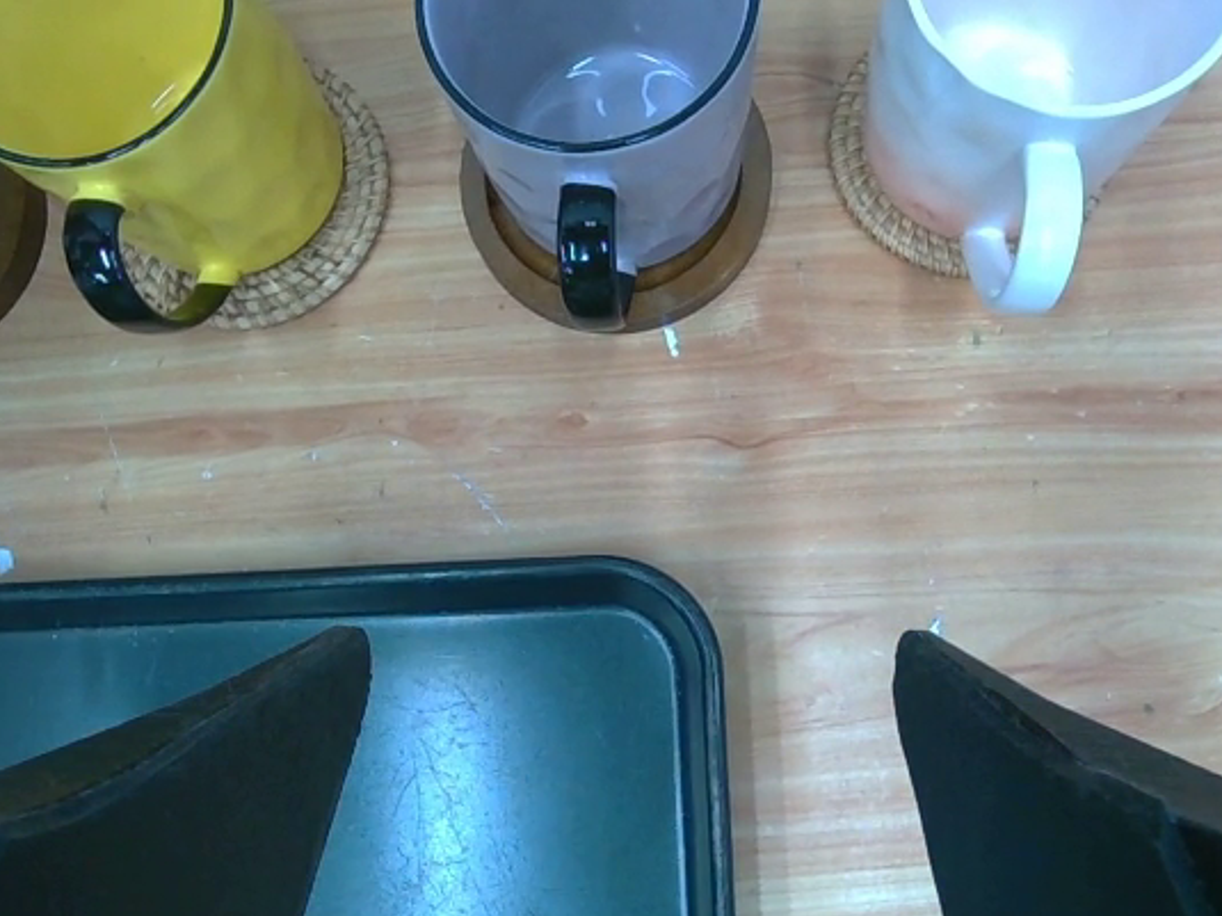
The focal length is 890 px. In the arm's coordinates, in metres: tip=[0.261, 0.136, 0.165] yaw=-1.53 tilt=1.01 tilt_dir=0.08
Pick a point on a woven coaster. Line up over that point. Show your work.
Woven coaster: at (284, 293)
Spot straight below the gripper: (671, 663)
Gap right in the picture ≈ -0.138 m
Gap up in the picture ≈ 0.131 m
Picture right, in the arm's axes = (cos(yaw), sin(yaw)) = (cos(-1.53), sin(-1.53)) = (0.041, -0.999)
Picture up, in the arm's axes = (-sin(yaw), cos(yaw)) = (0.999, 0.041)
Move = gap right × picture right + gap up × picture up = -0.138 × (0.041, -0.999) + 0.131 × (0.999, 0.041) = (0.125, 0.143) m
New position = tip + move = (0.261, 0.136) + (0.125, 0.143) = (0.386, 0.279) m
Distance to move = √(0.125² + 0.143²) = 0.190 m
Lined up before the move (within 0.02 m)? 0.190 ≥ 0.02, so no
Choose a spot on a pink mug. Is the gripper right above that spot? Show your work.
Pink mug: at (1008, 106)
Spot straight below the gripper: (671, 663)
Gap right in the picture ≈ 0.089 m
Gap up in the picture ≈ 0.135 m
Picture right, in the arm's axes = (cos(yaw), sin(yaw)) = (cos(-1.53), sin(-1.53)) = (0.041, -0.999)
Picture up, in the arm's axes = (-sin(yaw), cos(yaw)) = (0.999, 0.041)
Move = gap right × picture right + gap up × picture up = 0.089 × (0.041, -0.999) + 0.135 × (0.999, 0.041) = (0.139, -0.083) m
New position = tip + move = (0.261, 0.136) + (0.139, -0.083) = (0.400, 0.053) m
Distance to move = √(0.139² + (-0.083)²) = 0.162 m
Lined up (within 0.02 m)? 0.162 ≥ 0.02, so no
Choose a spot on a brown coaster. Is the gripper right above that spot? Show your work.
Brown coaster: at (674, 288)
Spot straight below the gripper: (671, 663)
Gap right in the picture ≈ 0.002 m
Gap up in the picture ≈ 0.126 m
Picture right, in the arm's axes = (cos(yaw), sin(yaw)) = (cos(-1.53), sin(-1.53)) = (0.041, -0.999)
Picture up, in the arm's axes = (-sin(yaw), cos(yaw)) = (0.999, 0.041)
Move = gap right × picture right + gap up × picture up = 0.002 × (0.041, -0.999) + 0.126 × (0.999, 0.041) = (0.126, 0.003) m
New position = tip + move = (0.261, 0.136) + (0.126, 0.003) = (0.387, 0.139) m
Distance to move = √(0.126² + 0.003²) = 0.126 m
Lined up (within 0.02 m)? 0.126 ≥ 0.02, so no
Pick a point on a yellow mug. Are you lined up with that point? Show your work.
Yellow mug: at (181, 129)
Spot straight below the gripper: (671, 663)
Gap right in the picture ≈ -0.125 m
Gap up in the picture ≈ 0.139 m
Picture right, in the arm's axes = (cos(yaw), sin(yaw)) = (cos(-1.53), sin(-1.53)) = (0.041, -0.999)
Picture up, in the arm's axes = (-sin(yaw), cos(yaw)) = (0.999, 0.041)
Move = gap right × picture right + gap up × picture up = -0.125 × (0.041, -0.999) + 0.139 × (0.999, 0.041) = (0.134, 0.131) m
New position = tip + move = (0.261, 0.136) + (0.134, 0.131) = (0.395, 0.267) m
Distance to move = √(0.134² + 0.131²) = 0.187 m
Lined up (within 0.02 m)? 0.187 ≥ 0.02, so no
